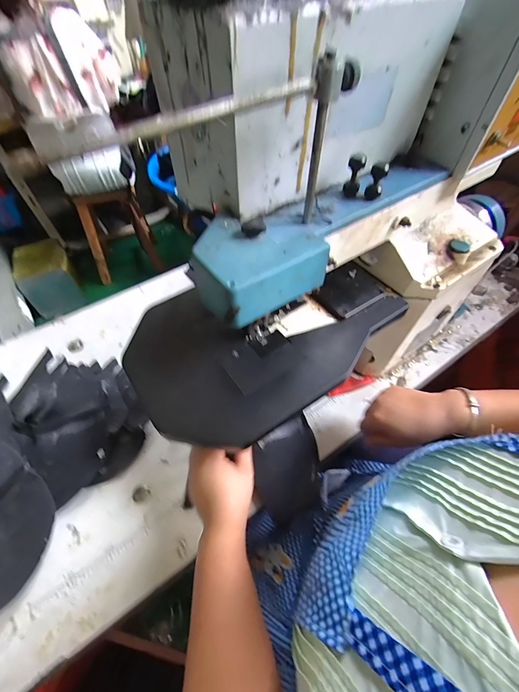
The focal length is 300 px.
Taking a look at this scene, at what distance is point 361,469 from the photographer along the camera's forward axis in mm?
528

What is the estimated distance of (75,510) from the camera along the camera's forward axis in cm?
40.4

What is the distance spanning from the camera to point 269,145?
0.28m

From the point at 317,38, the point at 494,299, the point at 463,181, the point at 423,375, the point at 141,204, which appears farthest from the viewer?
the point at 141,204

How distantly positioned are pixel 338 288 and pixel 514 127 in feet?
0.91

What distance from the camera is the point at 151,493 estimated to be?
0.42 meters

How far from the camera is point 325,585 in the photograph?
0.22 meters

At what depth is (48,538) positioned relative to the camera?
1.242 ft

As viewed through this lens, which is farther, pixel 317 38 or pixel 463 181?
pixel 463 181

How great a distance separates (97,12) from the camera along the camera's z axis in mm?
1551

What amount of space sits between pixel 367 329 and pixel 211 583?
1.068 ft

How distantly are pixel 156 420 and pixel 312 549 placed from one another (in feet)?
0.93

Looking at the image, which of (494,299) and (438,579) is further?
(494,299)

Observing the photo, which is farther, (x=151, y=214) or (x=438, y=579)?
(x=151, y=214)

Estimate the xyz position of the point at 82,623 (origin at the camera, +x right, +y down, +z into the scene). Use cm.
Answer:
(-21.1, 33.3, 33.4)

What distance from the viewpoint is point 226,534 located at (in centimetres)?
30.5

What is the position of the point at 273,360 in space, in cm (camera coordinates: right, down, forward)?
(1.6, 1.9, 34.6)

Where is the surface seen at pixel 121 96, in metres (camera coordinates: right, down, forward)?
(-0.762, -1.368, 1.699)

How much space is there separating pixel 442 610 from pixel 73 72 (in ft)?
6.41

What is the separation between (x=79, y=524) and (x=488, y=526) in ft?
1.54

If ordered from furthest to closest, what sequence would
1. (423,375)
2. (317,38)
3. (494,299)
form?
(494,299) → (423,375) → (317,38)

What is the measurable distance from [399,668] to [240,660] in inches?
6.20

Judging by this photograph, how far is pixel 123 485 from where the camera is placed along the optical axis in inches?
16.90
